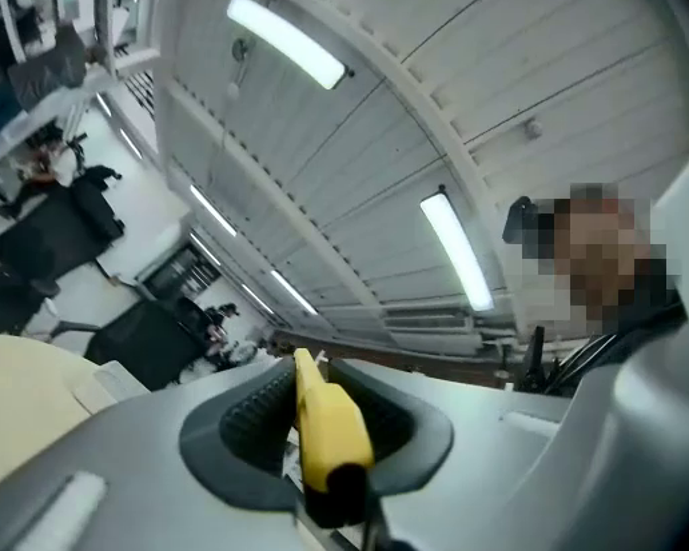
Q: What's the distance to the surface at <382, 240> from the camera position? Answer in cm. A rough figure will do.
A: 234 centimetres
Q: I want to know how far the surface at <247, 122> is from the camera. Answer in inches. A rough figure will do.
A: 71 inches
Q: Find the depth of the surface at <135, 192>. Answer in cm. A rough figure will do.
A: 293 centimetres
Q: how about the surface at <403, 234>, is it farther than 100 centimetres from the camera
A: yep
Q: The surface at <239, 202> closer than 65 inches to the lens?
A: nope
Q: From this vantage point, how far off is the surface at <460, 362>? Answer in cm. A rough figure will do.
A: 266 centimetres
